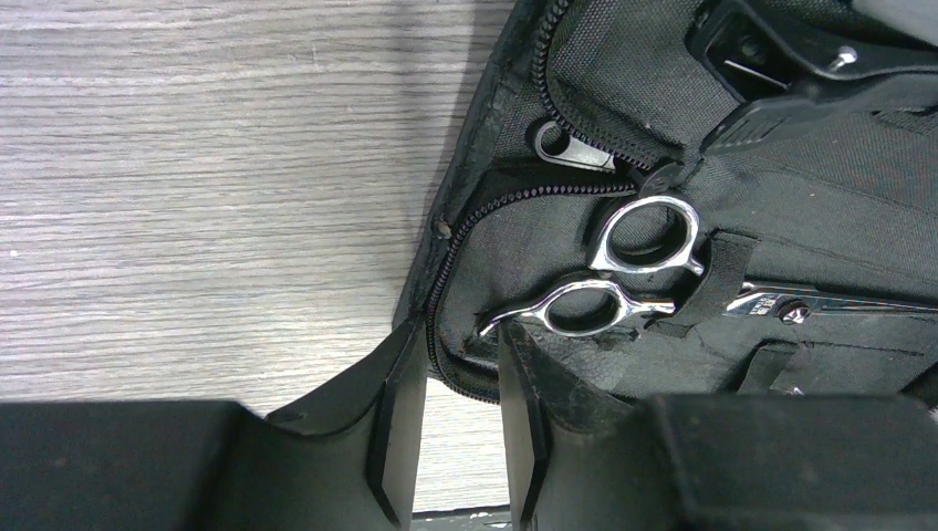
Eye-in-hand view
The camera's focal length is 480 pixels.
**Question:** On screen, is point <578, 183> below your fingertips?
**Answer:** no

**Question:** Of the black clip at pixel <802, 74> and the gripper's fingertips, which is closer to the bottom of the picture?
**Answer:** the gripper's fingertips

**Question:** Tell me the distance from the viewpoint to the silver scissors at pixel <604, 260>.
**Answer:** about 13.8 centimeters

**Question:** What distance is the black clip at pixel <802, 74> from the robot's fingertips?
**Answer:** about 10.7 centimeters

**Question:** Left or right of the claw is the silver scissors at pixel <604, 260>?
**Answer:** right

